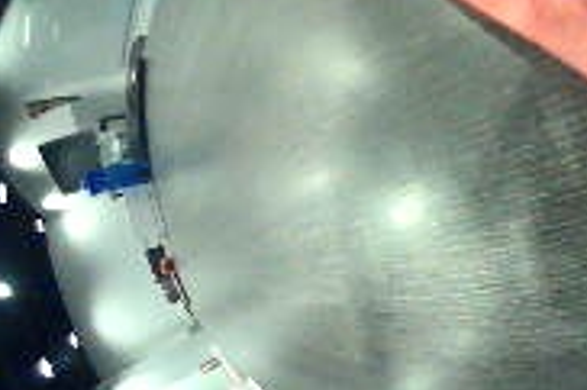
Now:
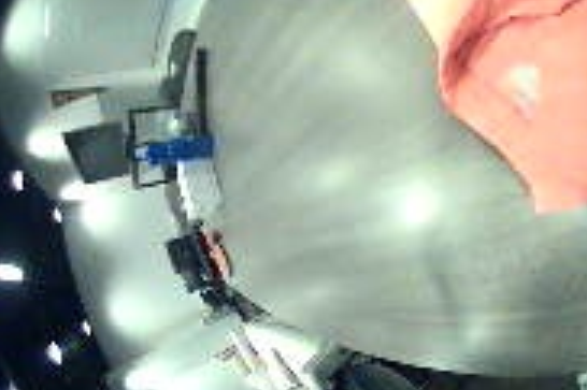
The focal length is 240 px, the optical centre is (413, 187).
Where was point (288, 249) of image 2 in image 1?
[213, 304]
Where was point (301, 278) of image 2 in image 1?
[230, 337]
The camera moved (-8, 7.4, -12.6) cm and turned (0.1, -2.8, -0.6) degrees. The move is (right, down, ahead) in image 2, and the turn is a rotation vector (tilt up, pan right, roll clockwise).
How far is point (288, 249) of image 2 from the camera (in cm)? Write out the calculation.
Match in image 1: (213, 304)
Lens distortion: too large to triangulate
Depth by eye ≈ 46.5 cm
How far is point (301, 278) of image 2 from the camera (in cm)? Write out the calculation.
Match in image 1: (230, 337)
Lens distortion: too large to triangulate
Depth by eye ≈ 46.4 cm
